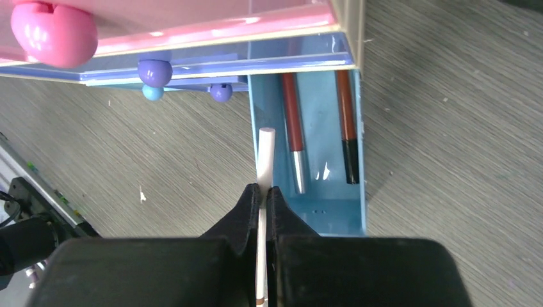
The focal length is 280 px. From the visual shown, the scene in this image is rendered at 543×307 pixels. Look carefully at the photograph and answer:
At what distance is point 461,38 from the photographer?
0.205 meters

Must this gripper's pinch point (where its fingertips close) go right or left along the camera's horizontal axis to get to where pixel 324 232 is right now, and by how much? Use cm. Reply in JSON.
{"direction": "right", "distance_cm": 4.5}

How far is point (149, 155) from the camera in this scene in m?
0.327

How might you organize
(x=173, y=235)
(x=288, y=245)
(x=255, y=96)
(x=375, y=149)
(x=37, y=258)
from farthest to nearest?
1. (x=37, y=258)
2. (x=173, y=235)
3. (x=375, y=149)
4. (x=255, y=96)
5. (x=288, y=245)

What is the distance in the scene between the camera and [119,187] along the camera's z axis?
0.352 meters

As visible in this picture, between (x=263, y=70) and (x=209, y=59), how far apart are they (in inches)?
1.28

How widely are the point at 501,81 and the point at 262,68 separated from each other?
0.178 metres

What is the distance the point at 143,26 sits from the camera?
0.093 m

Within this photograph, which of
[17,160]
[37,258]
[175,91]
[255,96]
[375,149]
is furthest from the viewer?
[17,160]

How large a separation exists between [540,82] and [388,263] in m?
0.248

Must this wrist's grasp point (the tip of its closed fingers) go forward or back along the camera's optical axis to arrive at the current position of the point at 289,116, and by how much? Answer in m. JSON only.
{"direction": "forward", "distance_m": 0.094}

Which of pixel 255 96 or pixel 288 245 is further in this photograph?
pixel 255 96

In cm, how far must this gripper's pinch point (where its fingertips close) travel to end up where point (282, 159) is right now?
9.6

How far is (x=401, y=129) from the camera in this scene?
229 millimetres

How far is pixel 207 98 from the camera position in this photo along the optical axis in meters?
0.288

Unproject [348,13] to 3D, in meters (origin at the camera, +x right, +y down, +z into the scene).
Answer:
(0.027, -0.048, 0.092)

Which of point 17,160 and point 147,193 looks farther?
point 17,160

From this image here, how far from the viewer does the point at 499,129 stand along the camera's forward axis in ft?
0.673

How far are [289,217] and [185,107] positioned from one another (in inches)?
9.32

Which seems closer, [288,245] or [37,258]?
[288,245]

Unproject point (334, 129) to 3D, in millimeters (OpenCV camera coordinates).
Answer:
(59, -24, 247)

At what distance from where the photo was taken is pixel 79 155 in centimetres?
36.9

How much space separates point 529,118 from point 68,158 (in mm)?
498

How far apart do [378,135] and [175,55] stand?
17.4cm

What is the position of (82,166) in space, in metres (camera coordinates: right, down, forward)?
(-0.251, 0.013, 0.370)

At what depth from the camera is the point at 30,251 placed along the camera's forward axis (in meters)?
0.359

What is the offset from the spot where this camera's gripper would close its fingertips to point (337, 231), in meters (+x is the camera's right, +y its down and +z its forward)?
(0.054, 0.037, 0.053)
